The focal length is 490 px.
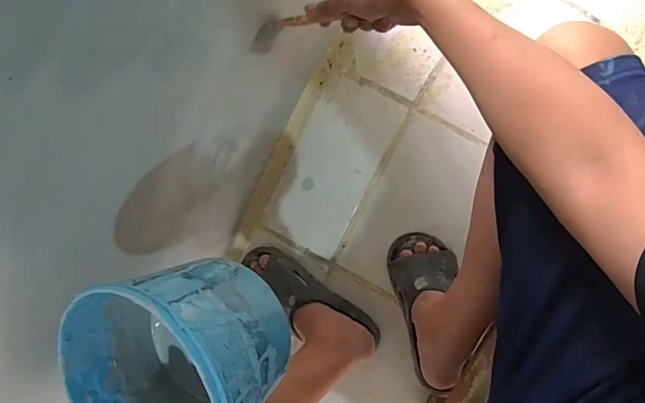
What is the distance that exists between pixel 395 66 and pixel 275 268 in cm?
39.2

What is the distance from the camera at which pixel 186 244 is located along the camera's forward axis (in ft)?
2.237

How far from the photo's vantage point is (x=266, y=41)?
564 millimetres

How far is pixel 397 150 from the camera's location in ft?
2.616

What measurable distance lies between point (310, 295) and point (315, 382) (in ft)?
0.606

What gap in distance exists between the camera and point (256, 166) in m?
0.819

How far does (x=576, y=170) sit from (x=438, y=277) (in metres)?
0.453

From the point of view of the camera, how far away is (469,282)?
552 millimetres

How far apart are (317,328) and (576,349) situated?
0.441 metres

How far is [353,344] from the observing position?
740mm

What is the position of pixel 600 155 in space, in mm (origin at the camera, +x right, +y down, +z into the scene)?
(176, -37, 277)

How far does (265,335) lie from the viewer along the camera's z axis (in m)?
0.334

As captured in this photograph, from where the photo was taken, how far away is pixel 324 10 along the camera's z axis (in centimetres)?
51.9

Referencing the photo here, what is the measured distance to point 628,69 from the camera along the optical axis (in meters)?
0.335

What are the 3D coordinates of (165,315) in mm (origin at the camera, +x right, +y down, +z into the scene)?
(-92, 61, 263)

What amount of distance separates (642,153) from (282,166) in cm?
65.1

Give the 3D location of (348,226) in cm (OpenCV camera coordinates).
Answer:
(4.5, 4.3, 82.1)

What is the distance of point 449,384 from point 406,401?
0.240 meters
